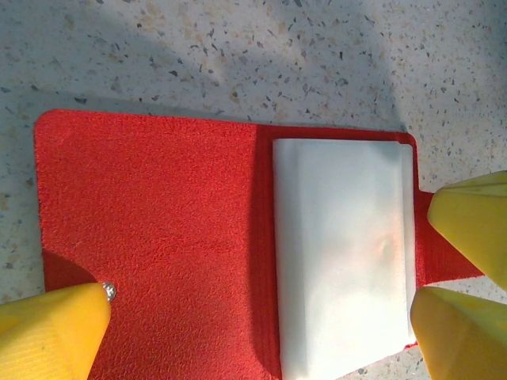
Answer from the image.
Query: Should you shift left or right to be lined up with the small metal clasp near (111, 293)?
Options: right | left
Result: left
